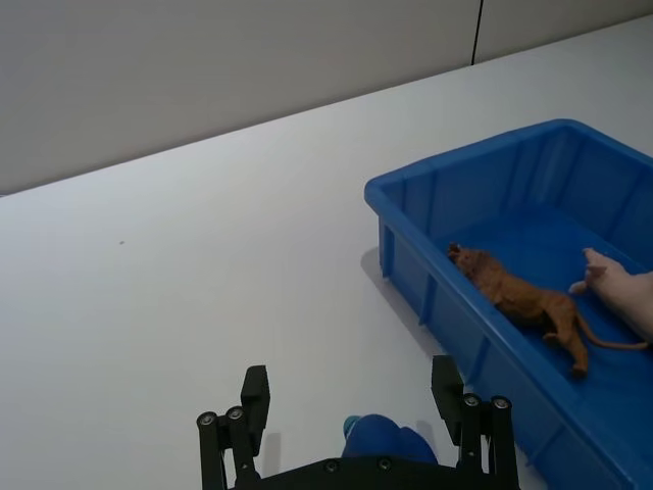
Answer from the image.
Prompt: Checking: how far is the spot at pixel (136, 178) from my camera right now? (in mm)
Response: 385mm

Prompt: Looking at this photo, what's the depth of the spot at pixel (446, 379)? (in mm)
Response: 164mm

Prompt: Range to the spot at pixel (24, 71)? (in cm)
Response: 33.7cm

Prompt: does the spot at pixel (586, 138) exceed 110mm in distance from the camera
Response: yep

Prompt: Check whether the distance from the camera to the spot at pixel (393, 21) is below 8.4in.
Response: nope

